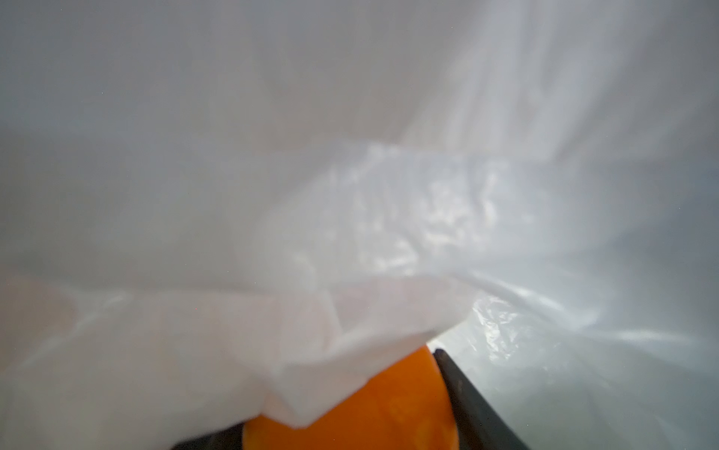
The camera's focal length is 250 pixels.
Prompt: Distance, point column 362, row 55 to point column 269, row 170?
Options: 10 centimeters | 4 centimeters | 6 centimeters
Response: 10 centimeters

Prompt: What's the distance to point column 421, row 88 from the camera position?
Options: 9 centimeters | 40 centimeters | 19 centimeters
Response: 19 centimeters

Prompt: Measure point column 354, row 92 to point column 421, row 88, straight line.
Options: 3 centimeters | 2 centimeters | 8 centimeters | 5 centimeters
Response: 5 centimeters

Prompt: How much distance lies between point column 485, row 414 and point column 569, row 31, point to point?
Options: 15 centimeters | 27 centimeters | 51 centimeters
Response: 27 centimeters

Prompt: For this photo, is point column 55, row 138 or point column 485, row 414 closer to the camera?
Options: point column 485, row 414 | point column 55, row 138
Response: point column 485, row 414

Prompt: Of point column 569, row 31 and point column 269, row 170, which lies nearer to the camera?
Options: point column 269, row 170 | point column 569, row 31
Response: point column 269, row 170

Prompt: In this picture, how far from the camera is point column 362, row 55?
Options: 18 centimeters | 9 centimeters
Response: 18 centimeters

